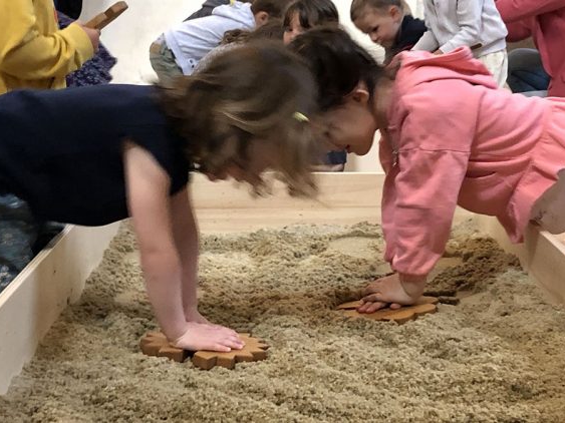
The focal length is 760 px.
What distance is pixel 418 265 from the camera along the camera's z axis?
3.98 ft

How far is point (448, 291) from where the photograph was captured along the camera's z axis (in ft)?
4.46

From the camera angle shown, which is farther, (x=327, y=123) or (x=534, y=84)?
(x=534, y=84)

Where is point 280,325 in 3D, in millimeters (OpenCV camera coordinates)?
(-3, 181, 1209)

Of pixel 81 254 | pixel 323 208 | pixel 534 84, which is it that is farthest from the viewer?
pixel 534 84

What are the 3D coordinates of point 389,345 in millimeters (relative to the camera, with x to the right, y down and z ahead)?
(161, 201, 1130)

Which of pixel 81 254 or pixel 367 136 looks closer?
pixel 367 136

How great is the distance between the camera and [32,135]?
112 centimetres

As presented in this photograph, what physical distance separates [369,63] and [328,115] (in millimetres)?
128

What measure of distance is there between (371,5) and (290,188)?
1.40 metres

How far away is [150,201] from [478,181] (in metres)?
0.54

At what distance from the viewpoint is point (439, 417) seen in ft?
2.89

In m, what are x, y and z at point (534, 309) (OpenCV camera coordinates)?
(0.40, 0.16, 1.19)

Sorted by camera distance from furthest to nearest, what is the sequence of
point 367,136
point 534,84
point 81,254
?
point 534,84, point 81,254, point 367,136

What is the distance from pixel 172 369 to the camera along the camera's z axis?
104 cm

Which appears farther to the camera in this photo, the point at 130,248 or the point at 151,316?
the point at 130,248

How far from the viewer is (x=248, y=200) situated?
1.84m

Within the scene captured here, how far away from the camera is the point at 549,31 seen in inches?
78.6

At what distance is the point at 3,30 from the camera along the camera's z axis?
1533 millimetres

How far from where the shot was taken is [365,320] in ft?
4.01

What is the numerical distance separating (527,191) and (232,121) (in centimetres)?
52

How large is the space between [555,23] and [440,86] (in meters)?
0.96

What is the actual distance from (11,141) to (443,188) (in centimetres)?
65
